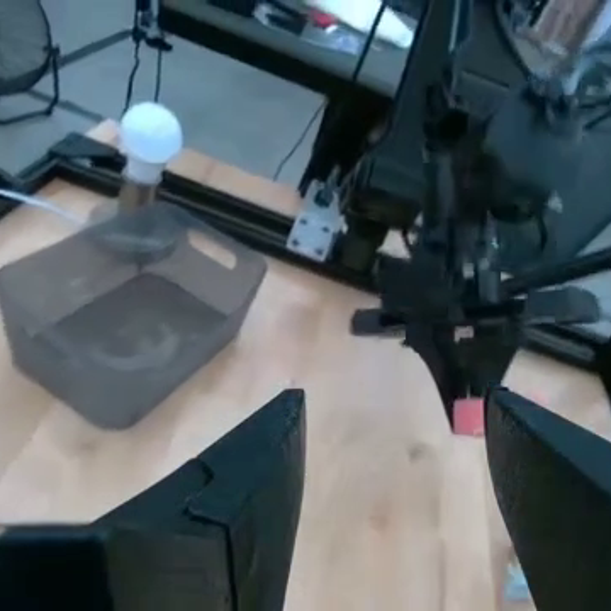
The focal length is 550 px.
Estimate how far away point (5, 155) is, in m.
2.019
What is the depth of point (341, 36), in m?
0.929
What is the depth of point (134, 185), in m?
0.550
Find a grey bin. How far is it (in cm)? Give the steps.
Pixel: (124, 302)
Edge pixels: (31, 378), (207, 227)
Size in pixels = √((207 - 31)² + (378 - 227)²) = 232 px
Actual size ≈ 20.9 cm
Depth = focal length × actual size / size in pixels = 550 × 20.9 / 232 = 49.5 cm
